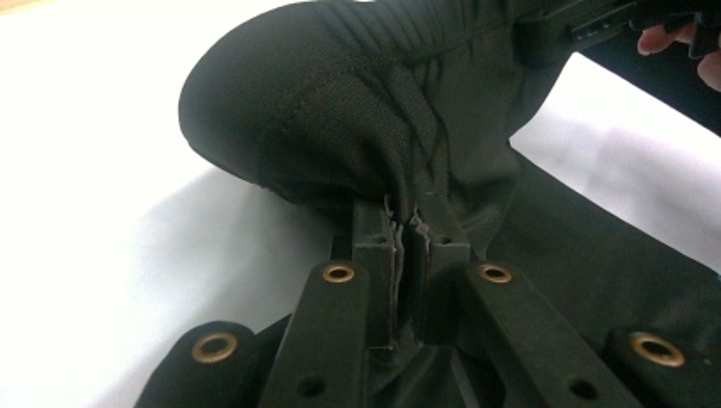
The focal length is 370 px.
Say the depth of point (150, 237). Answer in inches. Roughly is fine.
6 in
Work out how far point (337, 45) is from the camera's viewpoint. Answer in inches. Roughly is fine.
4 in
is the camera less than 3 in away from point (80, 230)
nope
Point (92, 67) and point (204, 269): which of them is farther from the lens?
point (92, 67)
Tell me whether point (276, 152) is closer to the camera than point (534, 97).
yep
Kindly provide the distance between point (276, 152) and point (80, 230). Answer in inches. Roughly is fine.
5 in
